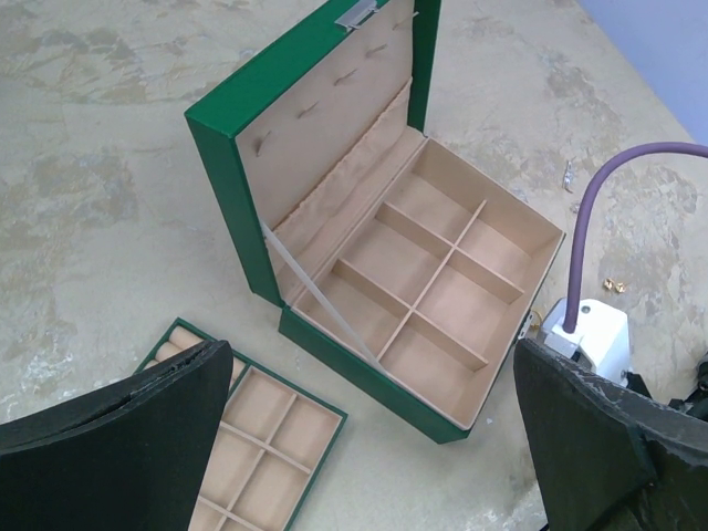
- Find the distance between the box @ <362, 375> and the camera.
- About 38.3 cm
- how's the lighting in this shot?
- fairly even and soft
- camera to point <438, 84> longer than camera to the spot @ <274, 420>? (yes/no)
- Yes
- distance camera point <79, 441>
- About 8.0 cm
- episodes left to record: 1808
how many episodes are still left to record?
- 1808 episodes
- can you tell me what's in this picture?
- an open green jewelry box and a separate divided tray sit on a mottled pale surface, with dark gripper fingers at the edges, a purple cable and a few small shiny bits nearby.
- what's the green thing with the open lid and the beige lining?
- it's a jewelry box with divided compartments inside.
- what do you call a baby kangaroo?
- a joey
